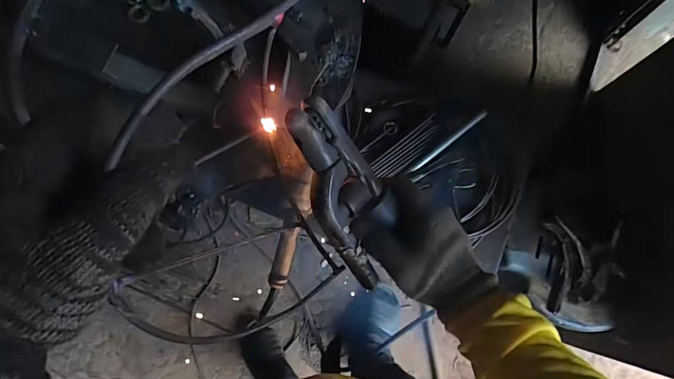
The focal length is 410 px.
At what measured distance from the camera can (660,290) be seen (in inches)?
35.19

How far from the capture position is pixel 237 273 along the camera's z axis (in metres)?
1.209

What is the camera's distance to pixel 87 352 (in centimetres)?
117.9

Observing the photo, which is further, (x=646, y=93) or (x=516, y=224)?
(x=646, y=93)

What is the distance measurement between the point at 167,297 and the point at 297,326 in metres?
0.390

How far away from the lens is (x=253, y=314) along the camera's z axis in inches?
46.79

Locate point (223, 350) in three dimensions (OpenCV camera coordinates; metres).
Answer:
(-0.333, 0.473, 1.196)

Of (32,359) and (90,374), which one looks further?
(90,374)

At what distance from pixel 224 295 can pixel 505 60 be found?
1173mm

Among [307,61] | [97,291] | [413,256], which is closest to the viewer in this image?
[97,291]

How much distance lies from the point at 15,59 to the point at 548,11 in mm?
1458

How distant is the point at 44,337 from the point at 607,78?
1.575m

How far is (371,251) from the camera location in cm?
36.8

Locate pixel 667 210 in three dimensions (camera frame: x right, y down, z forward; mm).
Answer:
(714, 45, 881)

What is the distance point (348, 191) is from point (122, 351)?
1.138 meters

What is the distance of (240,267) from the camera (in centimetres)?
120.9

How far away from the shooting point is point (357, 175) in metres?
0.360

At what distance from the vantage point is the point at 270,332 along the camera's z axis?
115.9 centimetres

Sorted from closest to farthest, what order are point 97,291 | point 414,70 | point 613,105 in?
point 97,291
point 414,70
point 613,105

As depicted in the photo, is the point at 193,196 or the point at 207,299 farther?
the point at 207,299

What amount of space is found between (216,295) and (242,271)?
10.2cm

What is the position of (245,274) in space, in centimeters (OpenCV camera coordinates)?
(-27.1, 25.2, 120.7)

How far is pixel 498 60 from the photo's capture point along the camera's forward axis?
1372 mm
